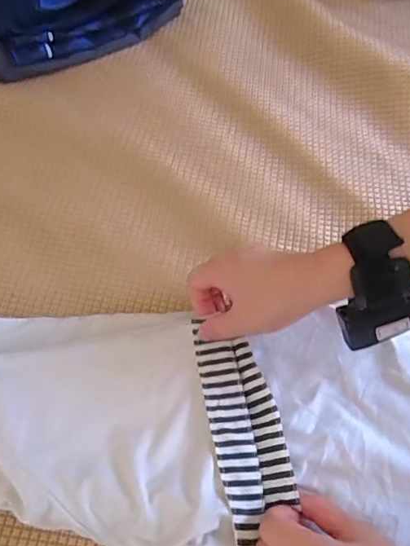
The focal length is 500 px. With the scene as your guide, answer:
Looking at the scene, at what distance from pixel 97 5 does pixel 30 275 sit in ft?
1.019

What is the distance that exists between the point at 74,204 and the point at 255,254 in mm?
204

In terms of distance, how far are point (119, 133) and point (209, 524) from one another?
0.378m

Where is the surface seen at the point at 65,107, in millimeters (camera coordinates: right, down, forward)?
(-148, -175, 531)

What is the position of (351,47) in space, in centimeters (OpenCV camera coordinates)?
(16.4, -25.3, 57.8)

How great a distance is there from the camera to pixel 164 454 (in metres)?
0.360

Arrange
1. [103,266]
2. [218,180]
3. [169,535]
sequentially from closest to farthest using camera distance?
[169,535]
[103,266]
[218,180]

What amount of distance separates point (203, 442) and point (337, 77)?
0.422 metres

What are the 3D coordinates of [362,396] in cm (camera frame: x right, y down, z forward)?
(12.7, 10.0, 41.1)

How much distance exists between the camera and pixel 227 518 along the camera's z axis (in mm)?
332

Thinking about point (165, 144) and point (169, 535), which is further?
point (165, 144)

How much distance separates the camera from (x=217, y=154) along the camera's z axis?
20.45 inches

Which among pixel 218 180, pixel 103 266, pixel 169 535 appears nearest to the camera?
pixel 169 535

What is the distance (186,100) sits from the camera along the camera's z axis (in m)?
0.556

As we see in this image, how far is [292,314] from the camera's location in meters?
0.348

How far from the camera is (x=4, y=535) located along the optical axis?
13.91 inches

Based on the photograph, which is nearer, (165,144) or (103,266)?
(103,266)

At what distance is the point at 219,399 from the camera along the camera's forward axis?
0.385m

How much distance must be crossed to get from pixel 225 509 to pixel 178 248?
226mm

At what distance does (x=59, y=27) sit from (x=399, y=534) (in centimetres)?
57.1

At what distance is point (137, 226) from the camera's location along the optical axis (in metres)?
0.476

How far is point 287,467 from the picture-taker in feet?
1.191
